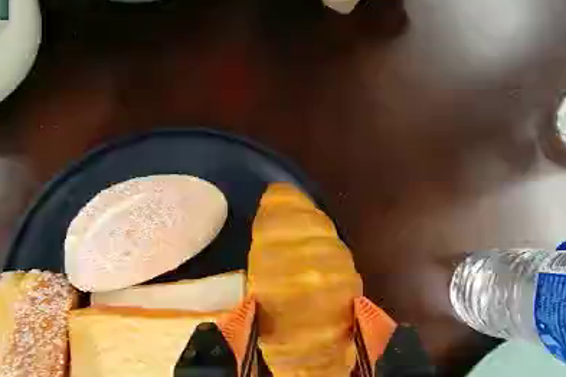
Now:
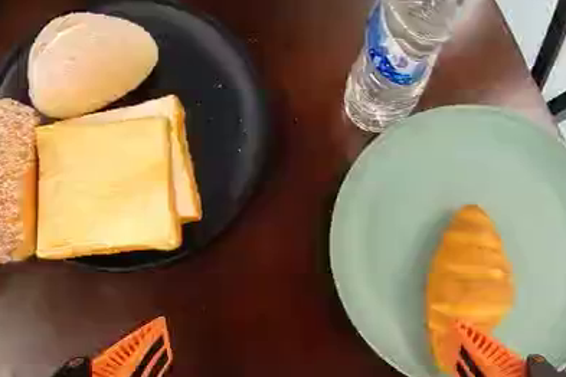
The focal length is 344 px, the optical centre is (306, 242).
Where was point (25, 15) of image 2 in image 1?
[60, 131]
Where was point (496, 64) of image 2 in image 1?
out of view
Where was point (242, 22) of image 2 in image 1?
[331, 167]
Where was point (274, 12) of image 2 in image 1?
[371, 156]
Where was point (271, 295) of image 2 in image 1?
out of view
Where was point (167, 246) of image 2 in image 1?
out of view
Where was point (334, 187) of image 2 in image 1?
out of view
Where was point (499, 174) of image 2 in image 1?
out of view
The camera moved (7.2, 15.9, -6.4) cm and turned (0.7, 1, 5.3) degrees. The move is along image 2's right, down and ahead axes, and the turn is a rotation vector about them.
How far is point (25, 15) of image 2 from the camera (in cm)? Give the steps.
Match in image 1: (60, 131)
Lens distortion: too large to triangulate
Depth ≈ 32.8 cm
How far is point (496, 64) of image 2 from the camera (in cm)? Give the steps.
Match in image 1: out of view, so can't triangulate
Depth ≈ 33.6 cm
